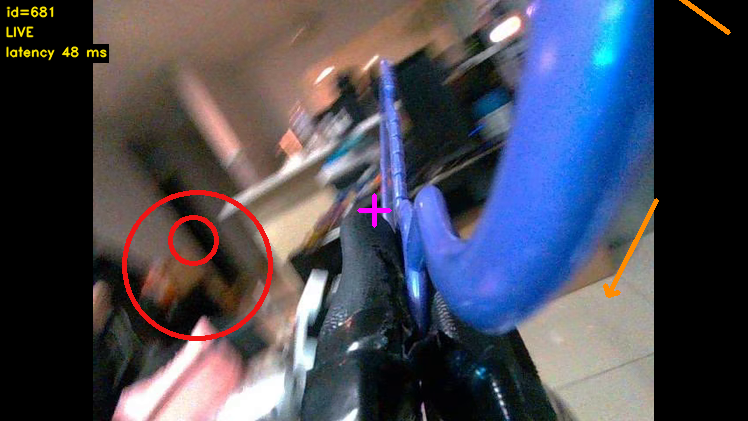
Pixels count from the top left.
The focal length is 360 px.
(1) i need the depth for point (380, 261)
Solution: The camera is 2.8 in from point (380, 261).
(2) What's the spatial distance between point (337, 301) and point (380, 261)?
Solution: The distance is about 0.5 in.
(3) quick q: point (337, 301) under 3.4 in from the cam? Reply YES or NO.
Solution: YES
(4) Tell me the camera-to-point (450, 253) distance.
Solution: The depth is 2.6 in.
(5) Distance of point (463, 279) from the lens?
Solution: Looks like 2.4 in.
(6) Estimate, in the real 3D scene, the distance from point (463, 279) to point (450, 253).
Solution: It's about 0.2 in.
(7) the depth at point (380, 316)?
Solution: The camera is 2.5 in from point (380, 316).
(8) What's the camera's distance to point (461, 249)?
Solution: Roughly 2.6 in from the viewpoint.
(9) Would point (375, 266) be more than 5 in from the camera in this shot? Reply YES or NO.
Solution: NO
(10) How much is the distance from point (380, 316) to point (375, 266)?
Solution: About 0.4 in, straight-line.
